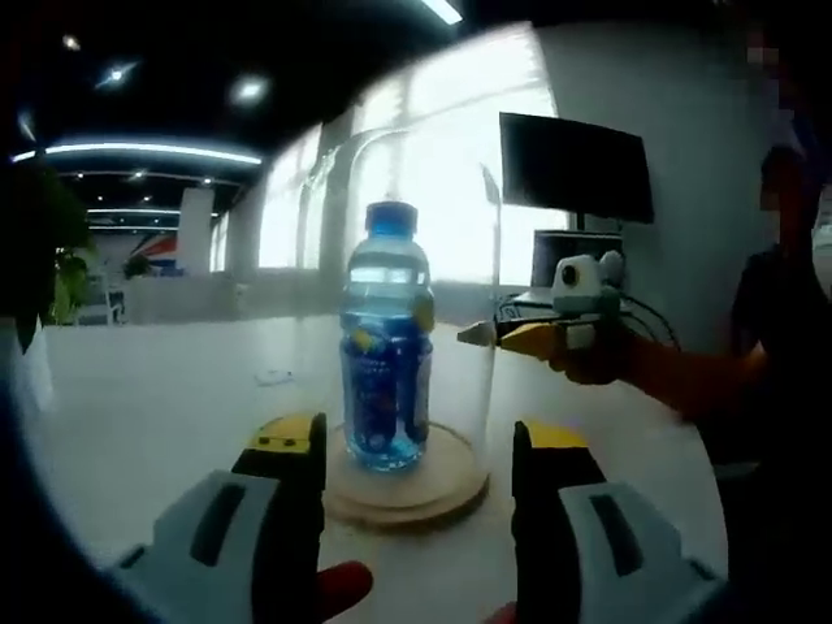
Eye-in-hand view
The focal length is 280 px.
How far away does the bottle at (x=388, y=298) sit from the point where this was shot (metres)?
0.18

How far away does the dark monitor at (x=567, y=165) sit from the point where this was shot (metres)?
0.82

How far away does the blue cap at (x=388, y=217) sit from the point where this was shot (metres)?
0.19

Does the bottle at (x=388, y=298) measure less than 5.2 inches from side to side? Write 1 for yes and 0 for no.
1

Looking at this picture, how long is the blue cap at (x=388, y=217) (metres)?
0.04

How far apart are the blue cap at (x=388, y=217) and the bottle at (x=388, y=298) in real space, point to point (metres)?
0.06

